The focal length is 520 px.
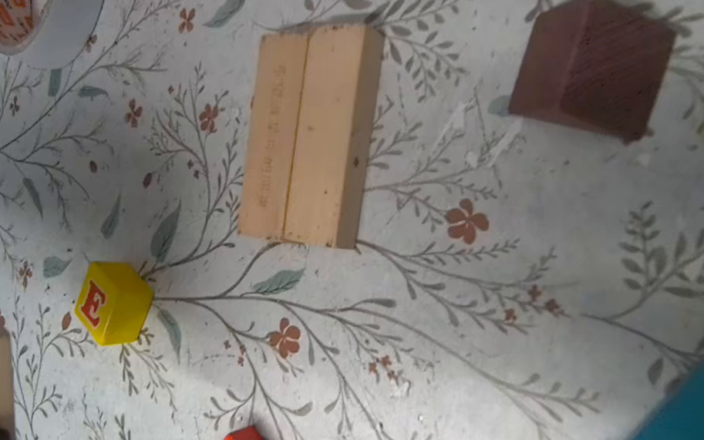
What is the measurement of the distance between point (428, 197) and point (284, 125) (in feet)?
0.202

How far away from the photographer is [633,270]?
0.144 metres

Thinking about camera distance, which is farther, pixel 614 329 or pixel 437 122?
pixel 437 122

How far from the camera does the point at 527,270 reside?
160 millimetres

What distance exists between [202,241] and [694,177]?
0.638 ft

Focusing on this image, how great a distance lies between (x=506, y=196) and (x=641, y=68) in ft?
0.163

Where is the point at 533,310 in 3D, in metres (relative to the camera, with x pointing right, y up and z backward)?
(0.057, -0.027, -0.158)

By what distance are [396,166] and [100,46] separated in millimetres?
205

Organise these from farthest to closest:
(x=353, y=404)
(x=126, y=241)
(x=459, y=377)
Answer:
(x=126, y=241) > (x=353, y=404) > (x=459, y=377)

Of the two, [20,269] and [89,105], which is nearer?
[89,105]

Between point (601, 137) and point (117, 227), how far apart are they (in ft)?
0.778

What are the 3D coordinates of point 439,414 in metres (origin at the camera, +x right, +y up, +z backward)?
(0.030, -0.063, -0.172)

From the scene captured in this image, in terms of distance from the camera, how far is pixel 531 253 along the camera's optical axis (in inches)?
6.31

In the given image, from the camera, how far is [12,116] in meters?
0.354

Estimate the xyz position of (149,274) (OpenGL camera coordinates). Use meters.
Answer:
(-0.101, -0.027, -0.264)

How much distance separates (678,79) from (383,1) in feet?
0.341

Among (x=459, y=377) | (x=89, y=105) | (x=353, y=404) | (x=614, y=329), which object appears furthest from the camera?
(x=89, y=105)

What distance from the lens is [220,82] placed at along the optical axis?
0.805ft

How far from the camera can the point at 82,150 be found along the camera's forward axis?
30.5cm

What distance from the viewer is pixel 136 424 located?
26.1cm

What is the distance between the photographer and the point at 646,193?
14.4 cm

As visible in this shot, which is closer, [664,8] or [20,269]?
[664,8]

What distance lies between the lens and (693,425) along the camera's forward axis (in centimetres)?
12.1
